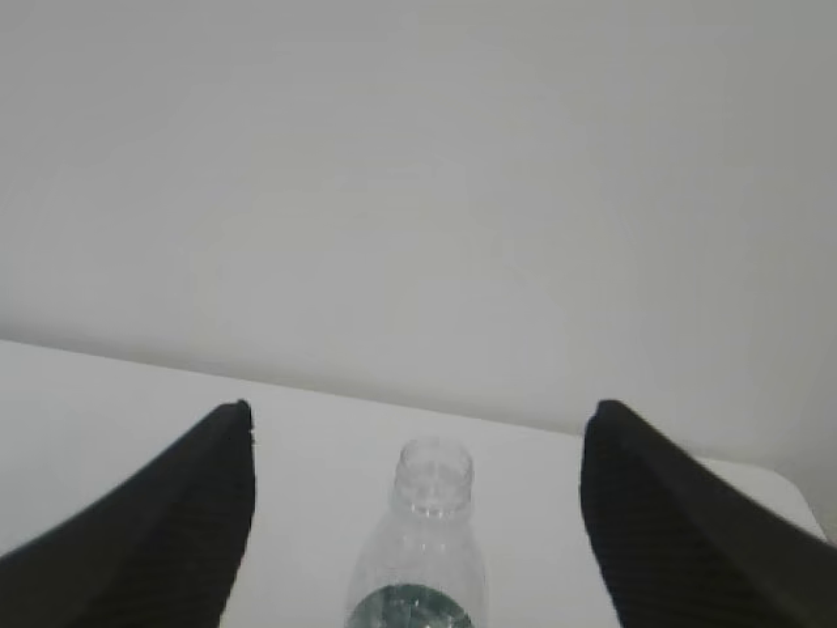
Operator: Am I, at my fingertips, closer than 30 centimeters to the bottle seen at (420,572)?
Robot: Yes
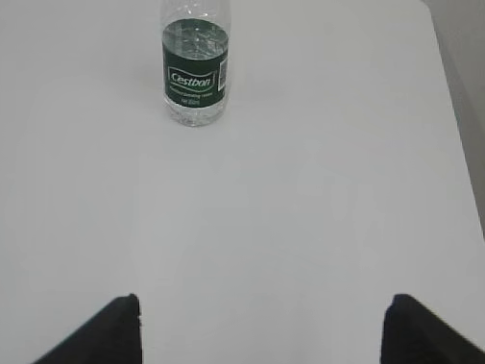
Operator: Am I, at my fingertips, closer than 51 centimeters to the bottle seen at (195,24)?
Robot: Yes
